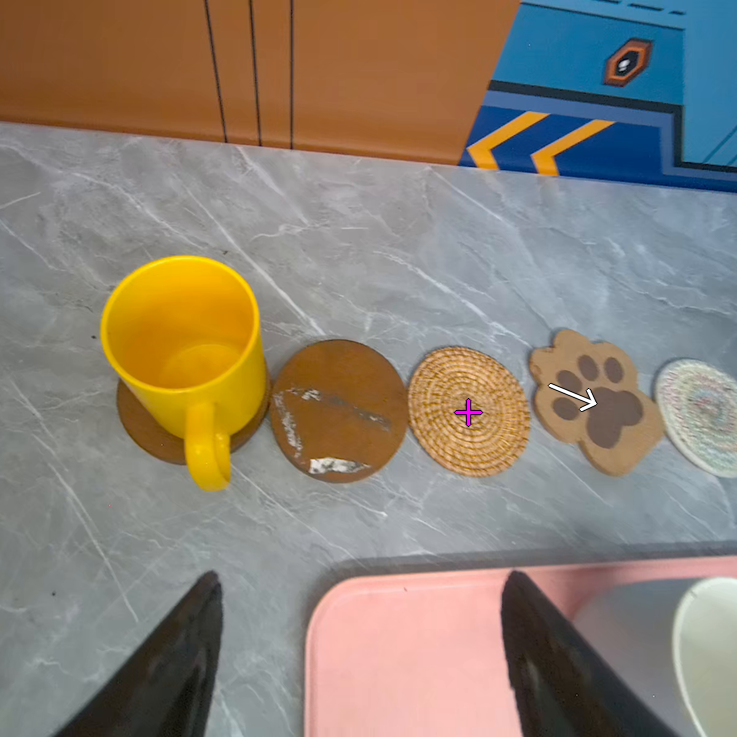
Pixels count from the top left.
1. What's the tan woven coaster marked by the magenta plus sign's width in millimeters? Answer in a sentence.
Width-wise, the tan woven coaster marked by the magenta plus sign comes in at 107 mm.
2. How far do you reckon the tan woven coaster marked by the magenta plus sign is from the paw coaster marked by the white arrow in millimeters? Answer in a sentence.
The distance of the tan woven coaster marked by the magenta plus sign from the paw coaster marked by the white arrow is about 119 mm.
